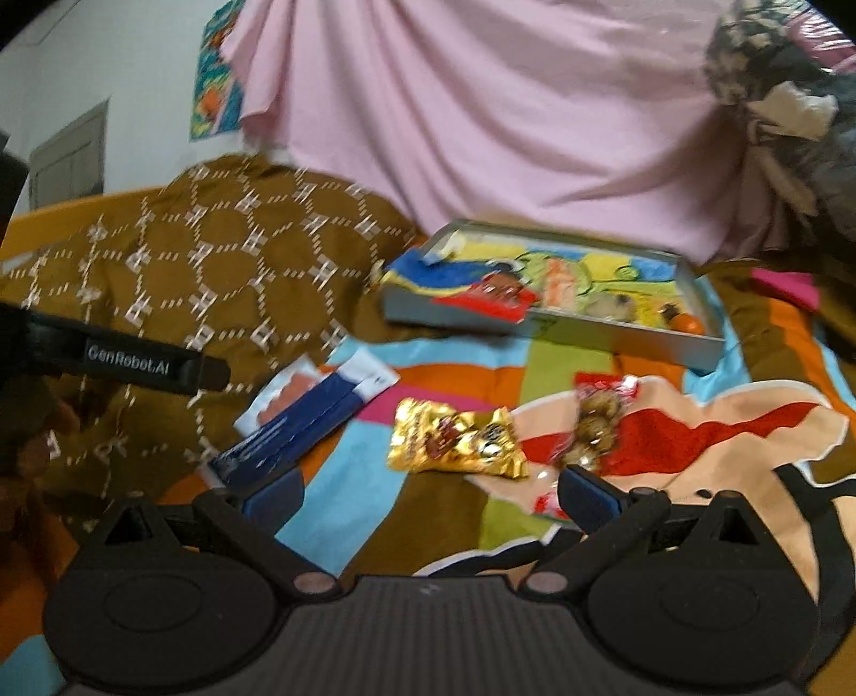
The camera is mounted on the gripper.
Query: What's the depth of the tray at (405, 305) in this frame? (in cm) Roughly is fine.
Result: 40 cm
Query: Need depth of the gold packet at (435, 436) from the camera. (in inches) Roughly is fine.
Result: 12 in
